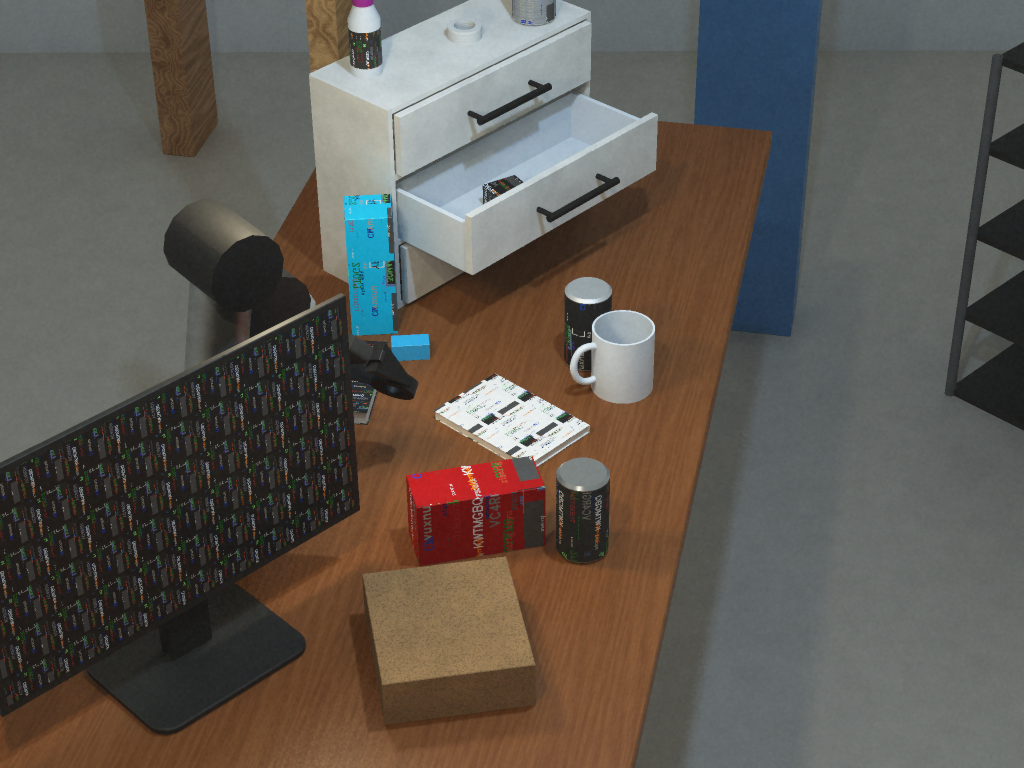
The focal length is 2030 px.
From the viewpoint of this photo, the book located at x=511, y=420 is 2.76 m away.
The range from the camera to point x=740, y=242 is 3.15 m.
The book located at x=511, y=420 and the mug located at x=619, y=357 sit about 0.17 m from each other.
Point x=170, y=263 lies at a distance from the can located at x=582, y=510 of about 0.58 m.
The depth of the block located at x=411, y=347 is 2.88 m.
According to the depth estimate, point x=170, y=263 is 2.36 m from the camera.
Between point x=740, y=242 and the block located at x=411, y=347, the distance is 0.59 m.
